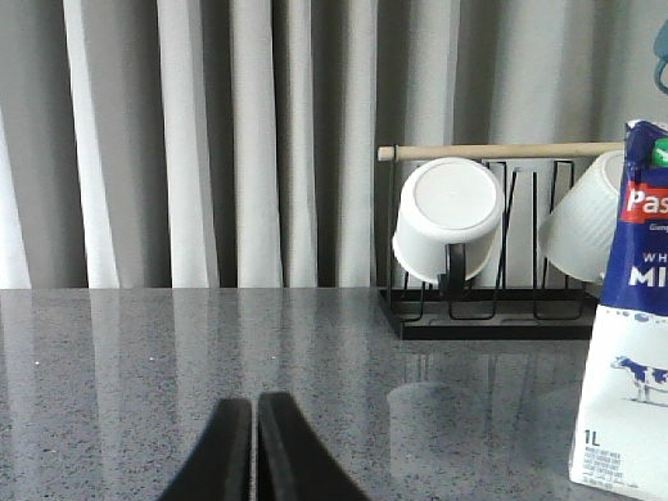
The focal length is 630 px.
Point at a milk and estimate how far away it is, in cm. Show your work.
Pixel: (636, 321)
Endpoints: (623, 165), (623, 495)
Span in the image = 495 - 165 = 330 px
Actual span: about 18.1 cm
Distance = focal length * actual span / span in the image = 630 * 18.1 / 330 = 34.6 cm
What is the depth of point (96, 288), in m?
0.804
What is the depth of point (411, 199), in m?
0.554
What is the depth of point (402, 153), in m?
0.615
